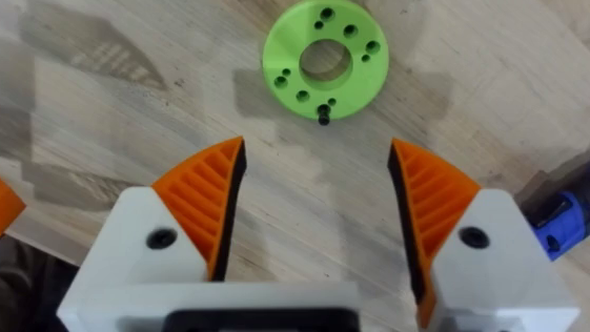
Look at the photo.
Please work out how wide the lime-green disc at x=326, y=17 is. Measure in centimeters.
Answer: 8.6 centimeters
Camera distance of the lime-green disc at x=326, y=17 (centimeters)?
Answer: 25.7 centimeters
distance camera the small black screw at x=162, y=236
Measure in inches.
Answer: 4.8 inches
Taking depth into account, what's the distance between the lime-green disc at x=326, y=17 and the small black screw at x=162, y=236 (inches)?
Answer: 7.3 inches
